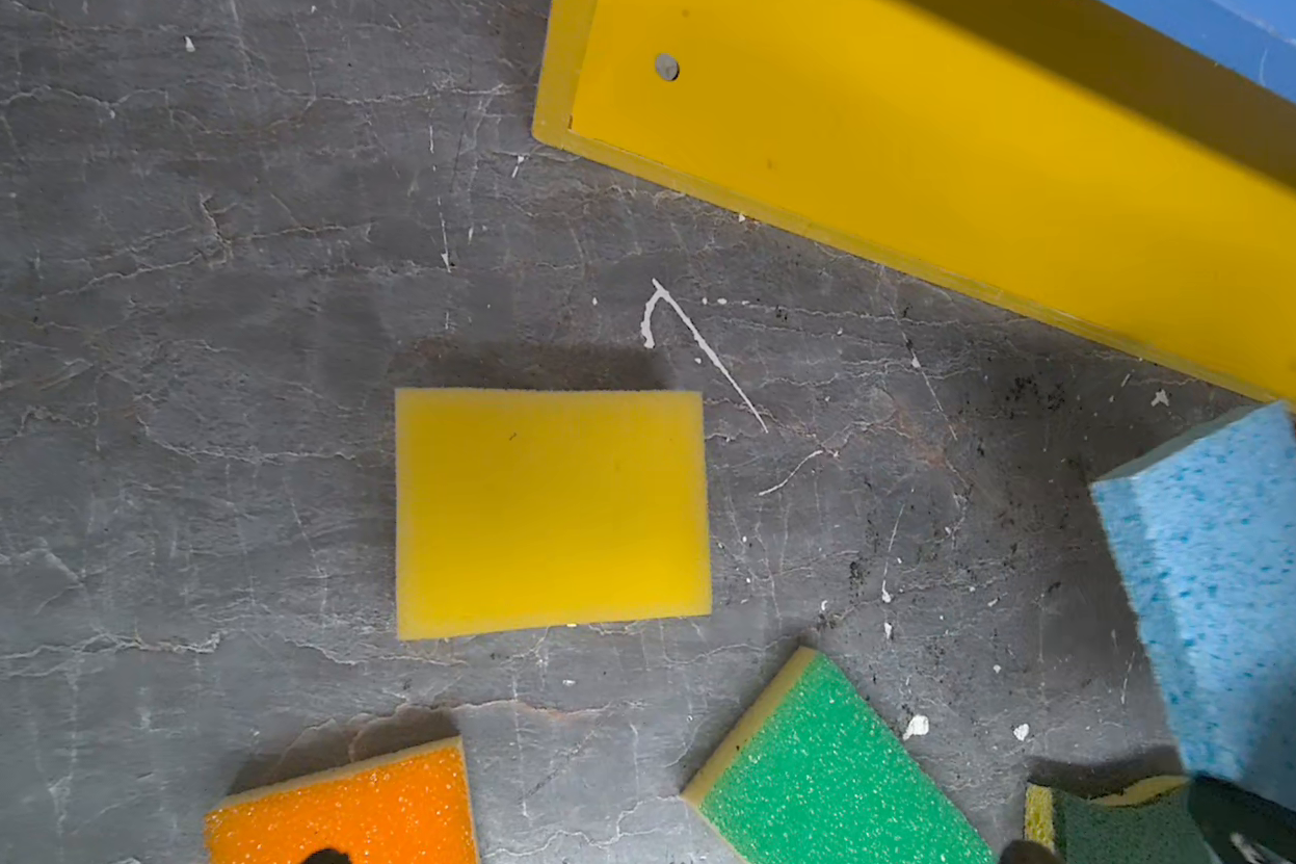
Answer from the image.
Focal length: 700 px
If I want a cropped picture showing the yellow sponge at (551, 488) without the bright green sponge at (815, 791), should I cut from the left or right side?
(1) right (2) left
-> (1) right
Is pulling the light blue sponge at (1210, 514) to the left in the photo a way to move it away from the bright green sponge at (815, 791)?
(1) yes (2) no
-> (2) no
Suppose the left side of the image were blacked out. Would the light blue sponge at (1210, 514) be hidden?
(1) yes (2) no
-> (2) no
